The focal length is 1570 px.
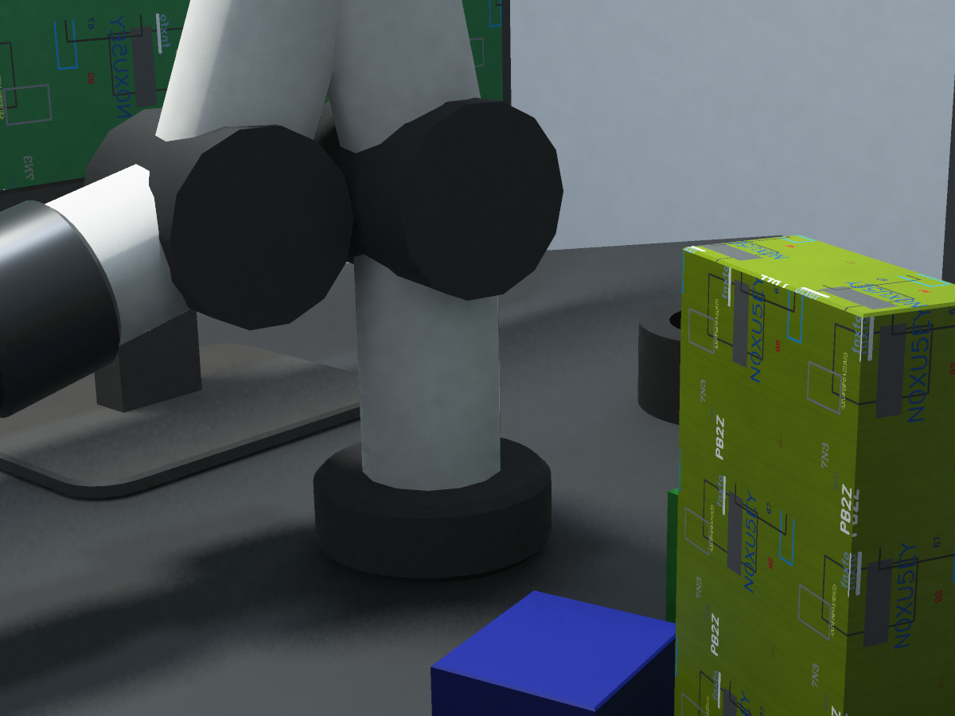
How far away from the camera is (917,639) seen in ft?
1.390

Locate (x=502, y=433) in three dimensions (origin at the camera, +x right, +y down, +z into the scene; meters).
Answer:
(0.014, 0.041, 0.860)

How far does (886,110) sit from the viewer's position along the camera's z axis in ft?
12.687

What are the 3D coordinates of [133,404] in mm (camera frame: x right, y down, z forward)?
(-192, 26, 879)

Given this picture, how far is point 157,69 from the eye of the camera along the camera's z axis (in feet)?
2.759

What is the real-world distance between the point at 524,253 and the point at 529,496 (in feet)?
0.347

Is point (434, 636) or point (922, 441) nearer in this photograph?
point (922, 441)

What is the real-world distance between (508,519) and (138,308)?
18.0 cm

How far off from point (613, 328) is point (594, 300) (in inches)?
3.15

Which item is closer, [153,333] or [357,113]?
[357,113]

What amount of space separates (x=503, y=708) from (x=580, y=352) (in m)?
0.520

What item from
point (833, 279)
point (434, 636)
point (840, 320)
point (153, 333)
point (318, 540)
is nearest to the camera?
point (840, 320)

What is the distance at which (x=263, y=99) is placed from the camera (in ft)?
2.012

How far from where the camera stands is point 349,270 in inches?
49.43

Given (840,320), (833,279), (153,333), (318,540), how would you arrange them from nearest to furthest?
1. (840,320)
2. (833,279)
3. (318,540)
4. (153,333)

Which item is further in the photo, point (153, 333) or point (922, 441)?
point (153, 333)

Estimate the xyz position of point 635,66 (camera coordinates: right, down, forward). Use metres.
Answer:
(0.429, -0.792, 4.279)

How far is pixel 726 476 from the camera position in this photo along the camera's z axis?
1.522 feet

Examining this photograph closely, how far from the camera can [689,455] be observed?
48.3 centimetres

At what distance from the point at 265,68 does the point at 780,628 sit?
30.1 centimetres

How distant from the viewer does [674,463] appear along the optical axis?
2.651 ft

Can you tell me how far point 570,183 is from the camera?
14.764 feet

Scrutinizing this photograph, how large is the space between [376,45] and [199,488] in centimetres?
27.0
